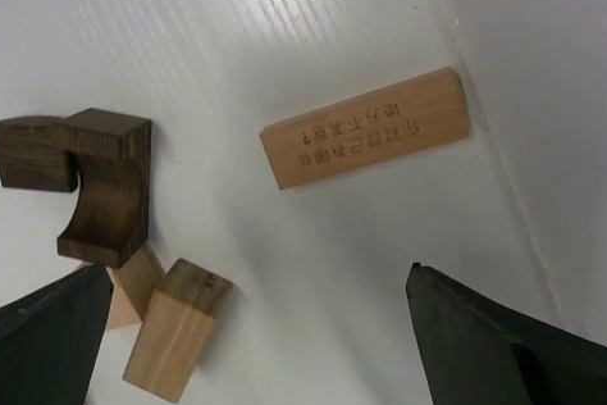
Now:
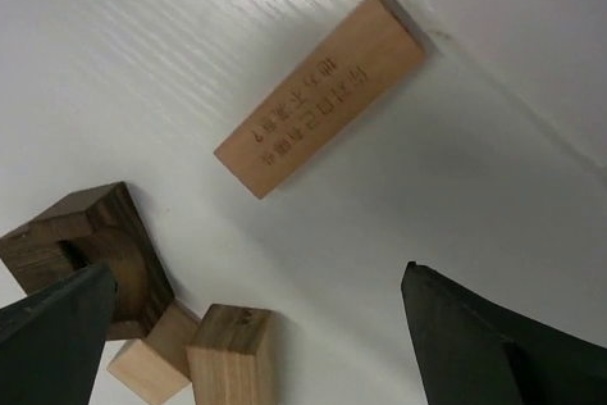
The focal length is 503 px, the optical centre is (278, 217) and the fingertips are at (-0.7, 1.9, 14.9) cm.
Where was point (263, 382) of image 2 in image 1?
[206, 342]
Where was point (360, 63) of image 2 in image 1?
[418, 119]
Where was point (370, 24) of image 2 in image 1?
[440, 94]
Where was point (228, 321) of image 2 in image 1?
[195, 279]
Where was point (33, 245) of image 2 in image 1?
[39, 143]
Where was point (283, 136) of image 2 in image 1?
[328, 147]
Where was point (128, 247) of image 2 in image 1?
[130, 182]
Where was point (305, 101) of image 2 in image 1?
[360, 128]
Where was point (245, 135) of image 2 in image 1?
[296, 132]
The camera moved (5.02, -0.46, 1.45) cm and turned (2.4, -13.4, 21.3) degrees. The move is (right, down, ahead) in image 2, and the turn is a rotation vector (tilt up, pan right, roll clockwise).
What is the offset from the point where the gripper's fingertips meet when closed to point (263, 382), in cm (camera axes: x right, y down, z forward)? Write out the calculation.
Same point in image 1: (206, 342)
Lens distortion: small
Without the rotation = (206, 342) rotated by (-2.4, 13.4, -21.3) degrees = (377, 361)
Shift in x = 377 - 263 = 114 px
Pixels from centre = 377 - 278 = 99 px
Depth = (focal length · move right - pixels from centre · move ahead) / shift = (503 · 5.02 - 99 · 1.45) / 114 = (2525.06 - 143.55) / 114 = 2381.51 / 114 = 20.9 cm
Right of the camera = (x - centre x) · depth / focal length = (263 - 278) · 20.9 / 503 = -0.6 cm
Down from the camera = (y - centre y) · depth / focal length = (382 - 217) · 20.9 / 503 = 6.9 cm
From the fingertips = (right, down, depth) - fingertips = (-0.6, 6.9, 20.9) - (-0.7, 1.9, 14.9) = (0.1, 5.0, 6.0) cm
Would closing now pinch that exact spot? no
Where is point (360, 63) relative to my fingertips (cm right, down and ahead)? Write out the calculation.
Same point in image 1: (418, 119)
Lens distortion: small
Without the rotation = (418, 119) rotated by (-2.4, 13.4, -21.3) degrees = (504, 62)
Shift in x = 504 - 360 = 144 px
Pixels from centre = 504 - 278 = 226 px
Depth = (focal length · move right - pixels from centre · move ahead) / shift = (503 · 5.02 - 226 · 1.45) / 144 = (2525.06 - 327.7) / 144 = 2197.36 / 144 = 15.3 cm
Right of the camera = (x - centre x) · depth / focal length = (360 - 278) · 15.3 / 503 = 2.5 cm
Down from the camera = (y - centre y) · depth / focal length = (63 - 217) · 15.3 / 503 = -4.7 cm
From the fingertips = (right, down, depth) - fingertips = (2.5, -4.7, 15.3) - (-0.7, 1.9, 14.9) = (3.2, -6.6, 0.4) cm
Would closing now pinch that exact spot? no
